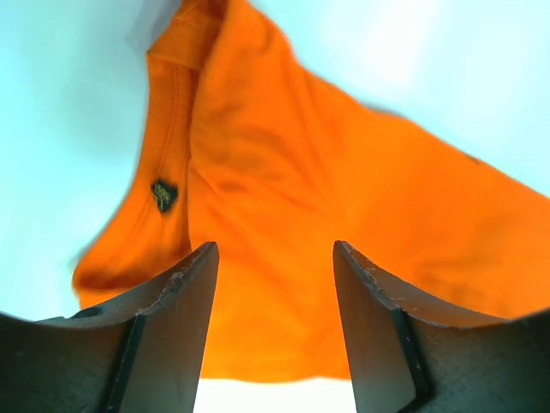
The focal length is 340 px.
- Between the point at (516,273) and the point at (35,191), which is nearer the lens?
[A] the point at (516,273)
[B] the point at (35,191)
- [B] the point at (35,191)
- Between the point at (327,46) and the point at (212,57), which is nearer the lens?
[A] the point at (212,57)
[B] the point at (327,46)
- [A] the point at (212,57)
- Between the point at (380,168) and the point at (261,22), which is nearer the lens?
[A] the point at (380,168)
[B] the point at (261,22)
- [B] the point at (261,22)
